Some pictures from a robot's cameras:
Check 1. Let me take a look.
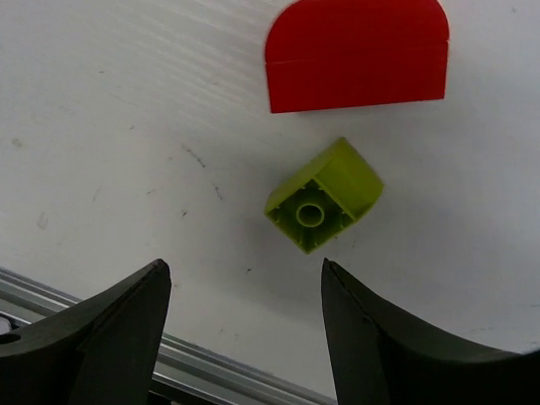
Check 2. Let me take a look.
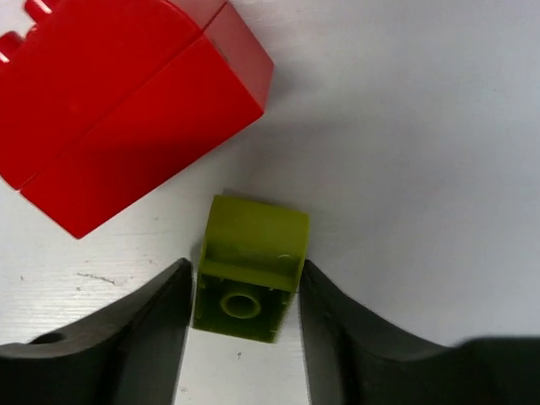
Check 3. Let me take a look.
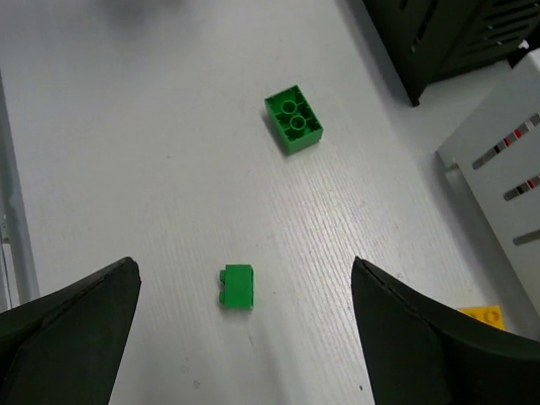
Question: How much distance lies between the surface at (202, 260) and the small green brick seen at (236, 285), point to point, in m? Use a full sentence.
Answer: The vector from the surface at (202, 260) to the small green brick seen at (236, 285) has a length of 0.050 m.

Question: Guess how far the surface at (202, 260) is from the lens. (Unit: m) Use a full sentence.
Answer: From the look of it, the surface at (202, 260) is 0.324 m from the camera.

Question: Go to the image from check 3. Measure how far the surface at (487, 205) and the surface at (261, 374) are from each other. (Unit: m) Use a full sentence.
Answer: The distance of the surface at (487, 205) from the surface at (261, 374) is about 0.215 m.

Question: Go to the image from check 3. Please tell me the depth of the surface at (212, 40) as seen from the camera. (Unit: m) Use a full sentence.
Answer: The camera depth at the surface at (212, 40) is 0.385 m.

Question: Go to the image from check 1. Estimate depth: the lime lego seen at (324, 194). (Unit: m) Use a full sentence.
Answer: The camera's distance to the lime lego seen at (324, 194) comes out to 0.189 m.

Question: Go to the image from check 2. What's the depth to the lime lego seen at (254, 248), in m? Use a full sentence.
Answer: From where the picture was taken, the lime lego seen at (254, 248) is about 0.122 m away.

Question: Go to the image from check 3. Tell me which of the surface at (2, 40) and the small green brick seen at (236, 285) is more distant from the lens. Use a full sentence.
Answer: Of the surface at (2, 40) and the small green brick seen at (236, 285), the more remote from the camera is the surface at (2, 40).

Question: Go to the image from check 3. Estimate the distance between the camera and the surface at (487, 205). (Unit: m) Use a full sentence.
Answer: The surface at (487, 205) appears at a camera distance of 0.301 m.

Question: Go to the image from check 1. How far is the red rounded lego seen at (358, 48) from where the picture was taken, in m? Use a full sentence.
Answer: The camera's distance to the red rounded lego seen at (358, 48) comes out to 0.139 m.

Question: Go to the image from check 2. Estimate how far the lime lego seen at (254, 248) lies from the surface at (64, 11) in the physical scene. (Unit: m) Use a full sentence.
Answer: The distance separating the surface at (64, 11) and the lime lego seen at (254, 248) is roughly 0.077 m.

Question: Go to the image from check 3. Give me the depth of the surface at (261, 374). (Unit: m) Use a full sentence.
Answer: The distance from the camera to the surface at (261, 374) is 0.297 m.

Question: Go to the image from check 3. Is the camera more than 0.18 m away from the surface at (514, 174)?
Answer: yes

